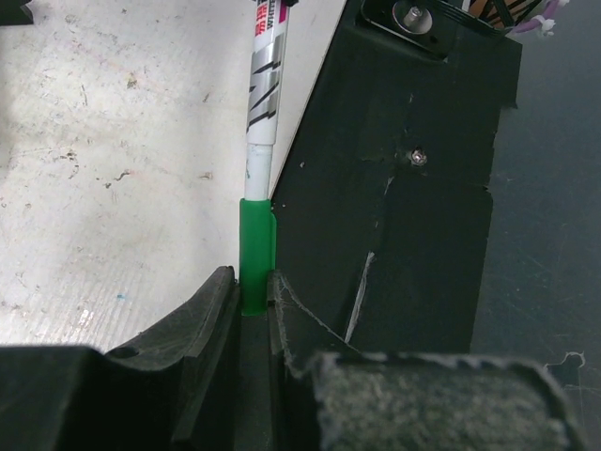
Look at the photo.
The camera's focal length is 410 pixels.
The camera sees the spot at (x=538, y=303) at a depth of 256 millimeters.
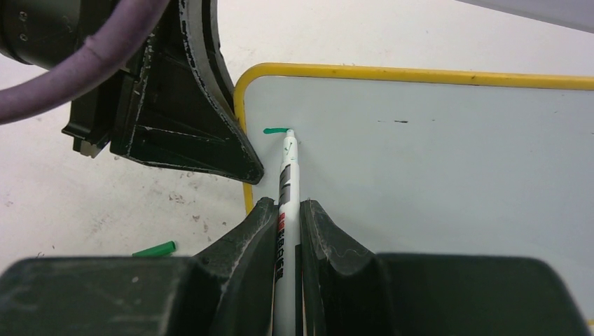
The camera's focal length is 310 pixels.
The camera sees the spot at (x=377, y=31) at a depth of 465 millimeters.
